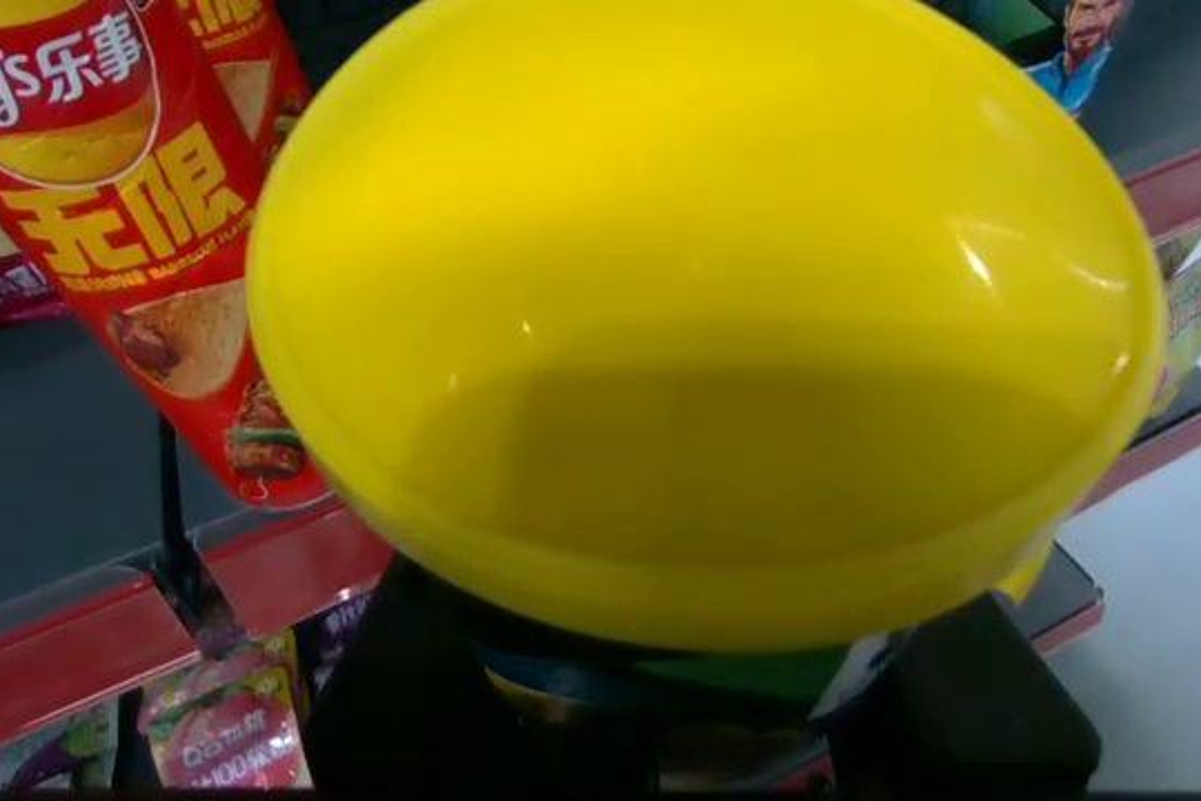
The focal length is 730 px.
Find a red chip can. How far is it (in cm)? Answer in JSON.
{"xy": [58, 92], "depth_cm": 14.6}
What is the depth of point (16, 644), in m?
0.242
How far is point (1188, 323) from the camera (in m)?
0.677
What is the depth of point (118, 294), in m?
0.180
